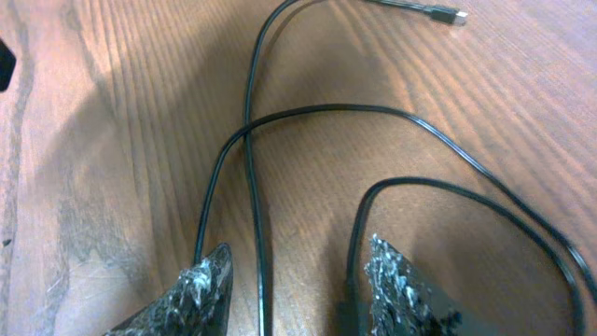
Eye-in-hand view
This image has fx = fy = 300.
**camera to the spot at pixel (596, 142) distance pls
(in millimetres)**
190 mm.

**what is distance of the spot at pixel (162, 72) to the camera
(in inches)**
9.2 in.

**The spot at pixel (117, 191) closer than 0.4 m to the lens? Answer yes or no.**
Yes.

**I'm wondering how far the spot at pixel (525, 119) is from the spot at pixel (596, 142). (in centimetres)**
4.1 cm.

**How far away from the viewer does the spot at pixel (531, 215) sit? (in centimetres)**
17.1 cm.

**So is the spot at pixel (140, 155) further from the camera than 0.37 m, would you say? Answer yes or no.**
No.

